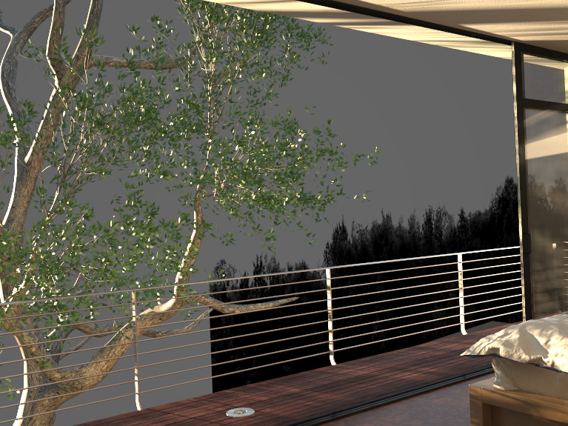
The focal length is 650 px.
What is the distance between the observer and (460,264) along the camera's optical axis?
623cm

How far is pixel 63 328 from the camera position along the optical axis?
1251cm

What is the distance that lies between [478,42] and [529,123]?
77 cm

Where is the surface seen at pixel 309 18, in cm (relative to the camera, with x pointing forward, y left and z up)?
(471, -18, 140)

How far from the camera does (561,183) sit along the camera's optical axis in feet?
17.7

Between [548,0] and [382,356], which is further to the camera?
[382,356]

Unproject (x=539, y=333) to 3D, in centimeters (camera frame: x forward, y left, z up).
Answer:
(331, -130, -61)

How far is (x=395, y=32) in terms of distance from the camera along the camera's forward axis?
5081 mm

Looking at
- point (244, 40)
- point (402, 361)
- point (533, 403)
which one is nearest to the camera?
point (533, 403)

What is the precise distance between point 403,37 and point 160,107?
4005 mm

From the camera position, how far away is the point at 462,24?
14.5 ft

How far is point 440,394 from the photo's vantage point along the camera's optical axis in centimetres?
426

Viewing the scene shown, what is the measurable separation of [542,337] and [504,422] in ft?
1.69

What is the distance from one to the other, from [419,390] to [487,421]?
2.95ft

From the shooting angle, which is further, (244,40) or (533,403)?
(244,40)

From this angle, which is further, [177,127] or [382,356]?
[177,127]

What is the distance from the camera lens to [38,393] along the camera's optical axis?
11307 mm

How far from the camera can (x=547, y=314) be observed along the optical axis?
5.21m

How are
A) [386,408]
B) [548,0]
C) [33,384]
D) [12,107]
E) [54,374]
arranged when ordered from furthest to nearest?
[12,107] > [33,384] > [54,374] > [386,408] > [548,0]

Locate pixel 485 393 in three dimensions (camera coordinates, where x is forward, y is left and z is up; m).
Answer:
(3.41, -1.05, -0.94)

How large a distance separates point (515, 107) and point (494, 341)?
2305mm

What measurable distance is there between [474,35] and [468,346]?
2.60m

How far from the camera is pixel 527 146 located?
5.10 metres
